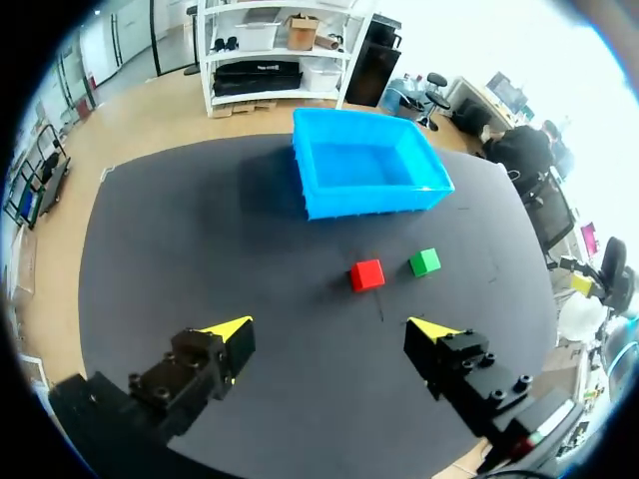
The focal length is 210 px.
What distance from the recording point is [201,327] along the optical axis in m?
0.19

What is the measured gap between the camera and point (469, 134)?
6.863 ft

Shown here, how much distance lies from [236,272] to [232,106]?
5.554ft

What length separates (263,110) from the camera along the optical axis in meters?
1.39

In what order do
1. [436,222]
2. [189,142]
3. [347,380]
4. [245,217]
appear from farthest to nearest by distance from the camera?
[189,142] > [436,222] > [245,217] > [347,380]

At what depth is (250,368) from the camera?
191 millimetres

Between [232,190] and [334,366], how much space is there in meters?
0.27

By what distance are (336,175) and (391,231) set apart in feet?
0.40

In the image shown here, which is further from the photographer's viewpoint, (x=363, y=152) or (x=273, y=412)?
(x=363, y=152)

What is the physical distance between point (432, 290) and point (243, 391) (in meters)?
0.28

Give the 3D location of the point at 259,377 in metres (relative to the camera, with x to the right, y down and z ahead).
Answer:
(-0.077, 0.147, 0.188)

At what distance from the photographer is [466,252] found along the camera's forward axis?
12.81 inches

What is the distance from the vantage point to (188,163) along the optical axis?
0.913ft

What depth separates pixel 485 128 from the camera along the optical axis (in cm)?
156.7

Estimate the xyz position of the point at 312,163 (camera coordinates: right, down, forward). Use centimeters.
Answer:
(-2.0, -9.4, 23.1)

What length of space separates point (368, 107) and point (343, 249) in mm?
2003

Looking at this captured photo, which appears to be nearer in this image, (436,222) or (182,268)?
(182,268)

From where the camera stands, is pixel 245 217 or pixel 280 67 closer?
pixel 245 217

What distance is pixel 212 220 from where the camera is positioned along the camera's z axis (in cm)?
25.3

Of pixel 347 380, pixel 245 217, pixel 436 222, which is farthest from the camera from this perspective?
pixel 436 222

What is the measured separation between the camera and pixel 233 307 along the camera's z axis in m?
0.21

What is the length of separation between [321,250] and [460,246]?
0.25 metres

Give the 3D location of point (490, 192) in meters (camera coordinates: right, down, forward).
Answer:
(0.443, -0.143, 0.438)
